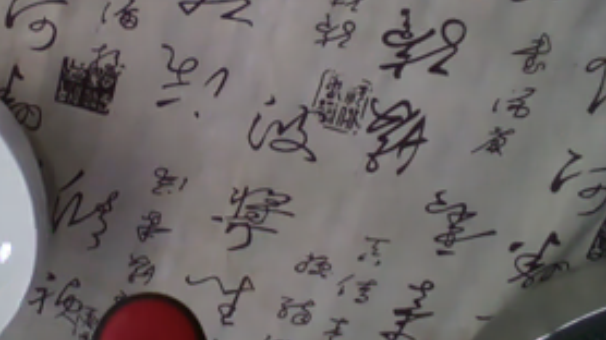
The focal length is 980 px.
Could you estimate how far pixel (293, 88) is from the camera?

Approx. 20.9 in.

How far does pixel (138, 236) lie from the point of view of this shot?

Approx. 22.2 in.

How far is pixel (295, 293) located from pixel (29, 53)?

Approx. 8.1 in.

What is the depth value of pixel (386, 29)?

Approx. 20.5 in.

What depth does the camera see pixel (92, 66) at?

Approx. 20.8 in.

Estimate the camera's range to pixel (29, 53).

Approx. 20.6 in.

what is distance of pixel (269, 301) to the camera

Approx. 22.8 in.

